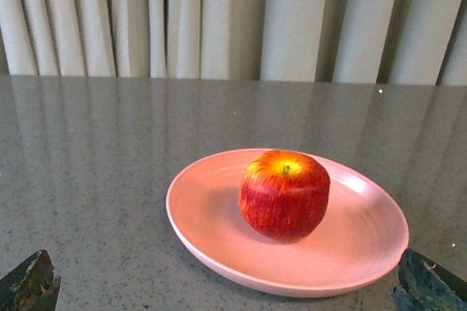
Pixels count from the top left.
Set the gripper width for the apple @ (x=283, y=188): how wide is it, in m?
around 0.067 m
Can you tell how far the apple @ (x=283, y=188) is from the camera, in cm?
around 30.2 cm
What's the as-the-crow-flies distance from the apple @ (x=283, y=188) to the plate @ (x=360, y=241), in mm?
around 89 mm
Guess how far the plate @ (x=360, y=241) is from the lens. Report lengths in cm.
around 33.3 cm
